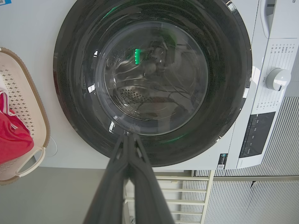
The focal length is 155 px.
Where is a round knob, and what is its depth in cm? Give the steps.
Location: (278, 78)
Edges: (266, 76), (288, 81)
Span in pixels = sqrt((288 - 266)**2 + (81 - 76)**2) = 23 px
True span ~ 4.9 cm
Distance = focal length * true span / span in pixels = 155 * 4.9 / 23 = 33.0 cm
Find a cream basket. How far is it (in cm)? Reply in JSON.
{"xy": [25, 96], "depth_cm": 42.2}
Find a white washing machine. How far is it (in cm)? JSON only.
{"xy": [25, 38], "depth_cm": 37.8}
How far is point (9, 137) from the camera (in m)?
0.307
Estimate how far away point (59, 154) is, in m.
0.520
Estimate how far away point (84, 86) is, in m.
0.387
